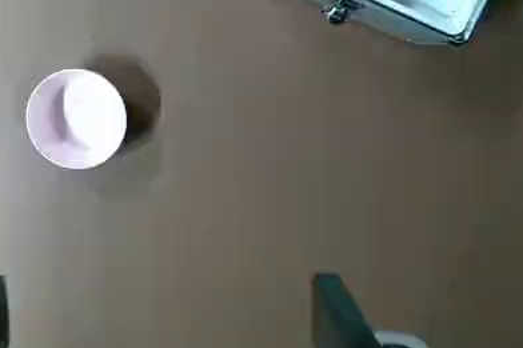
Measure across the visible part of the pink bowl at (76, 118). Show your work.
Physical size ~ 12.0 cm
Edge pixels: (76, 70), (76, 170)
Apparent size = 170 - 70 = 100 px
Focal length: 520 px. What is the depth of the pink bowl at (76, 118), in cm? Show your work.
Depth = focal length * physical size / apparent size = 520 * 12.0 / 100 = 62.4 cm
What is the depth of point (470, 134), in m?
0.630
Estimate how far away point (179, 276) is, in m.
0.665
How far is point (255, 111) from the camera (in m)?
0.638
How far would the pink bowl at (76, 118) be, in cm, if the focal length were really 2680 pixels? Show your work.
Depth = focal length * physical size / apparent size = 2680 * 12.0 / 100 = 321.6 cm
